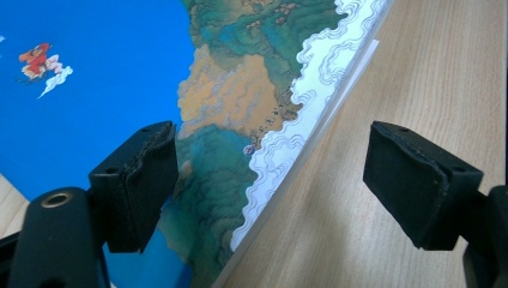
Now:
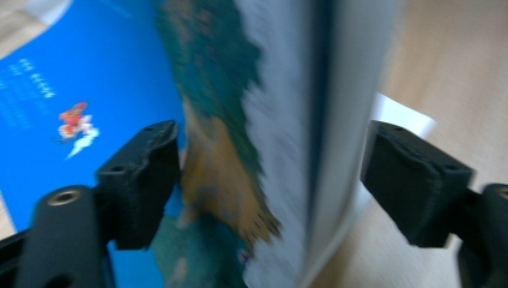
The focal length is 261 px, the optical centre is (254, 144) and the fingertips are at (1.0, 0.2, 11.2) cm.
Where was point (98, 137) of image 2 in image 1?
[72, 74]
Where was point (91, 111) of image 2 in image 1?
[58, 50]
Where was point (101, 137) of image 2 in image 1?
[75, 75]
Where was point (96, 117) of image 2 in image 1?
[65, 55]
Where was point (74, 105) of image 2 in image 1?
[35, 46]
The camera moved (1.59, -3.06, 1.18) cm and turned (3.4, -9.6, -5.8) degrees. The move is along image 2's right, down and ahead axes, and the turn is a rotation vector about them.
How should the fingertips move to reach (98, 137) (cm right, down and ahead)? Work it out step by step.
Match in image 1: (72, 74)
Lens distortion: small
With the camera's turn undone = (72, 74) rotated by (-3.4, 9.6, 5.8) degrees = (139, 82)
Parallax in y = 82 − 137 = -55 px
Pixels from centre = 82 − 144 = -62 px
Depth = (focal length × move down − pixels from centre × move ahead) / parallax = (261 × (-3.06) − (-62) × 1.18) / (-55) = (-798.66 − (-73.16)) / (-55) = -725.5 / (-55) = 13.2 cm
Right of the camera = (x − centre x) × depth / focal length = (98 − 254) × 13.2 / 261 = -7.9 cm
Down from the camera = (y − centre y) × depth / focal length = (137 − 144) × 13.2 / 261 = -0.4 cm
Offset = (right, down, depth) − fingertips = (-7.9, -0.4, 13.2) − (1.0, 0.2, 11.2) = (-8.9, -0.6, 2.0) cm
Is that point where the fingertips would close? no
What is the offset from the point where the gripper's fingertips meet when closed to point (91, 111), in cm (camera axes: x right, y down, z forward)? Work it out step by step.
Match in image 1: (58, 50)
Lens distortion: small
With the camera's turn undone = (58, 50) rotated by (-3.4, 9.6, 5.8) degrees = (130, 60)
Parallax in y = 60 − 111 = -51 px
Pixels from centre = 60 − 144 = -84 px
Depth = (focal length × move down − pixels from centre × move ahead) / parallax = (261 × (-3.06) − (-84) × 1.18) / (-51) = (-798.66 − (-99.12)) / (-51) = -699.54 / (-51) = 13.7 cm
Right of the camera = (x − centre x) × depth / focal length = (91 − 254) × 13.7 / 261 = -8.6 cm
Down from the camera = (y − centre y) × depth / focal length = (111 − 144) × 13.7 / 261 = -1.7 cm
Offset = (right, down, depth) − fingertips = (-8.6, -1.7, 13.7) − (1.0, 0.2, 11.2) = (-9.6, -1.9, 2.5) cm
Is that point where the fingertips would close? no
